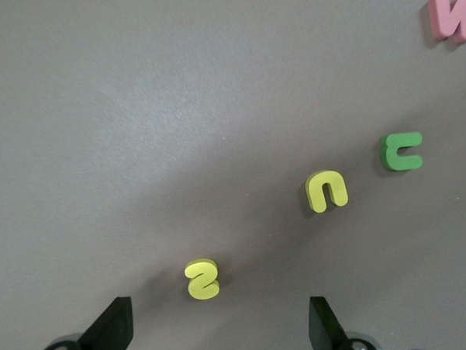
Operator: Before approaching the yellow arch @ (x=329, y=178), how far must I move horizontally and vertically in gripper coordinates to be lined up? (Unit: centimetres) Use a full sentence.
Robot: The alignment correction needed for the yellow arch @ (x=329, y=178) in the gripper frame is 6.5 cm to the right and 6.7 cm up.
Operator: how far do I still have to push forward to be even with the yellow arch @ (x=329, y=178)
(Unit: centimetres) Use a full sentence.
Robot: Ignoring sideways offset, the yellow arch @ (x=329, y=178) is ahead of the fingertips along the approach axis by 2.7 cm.
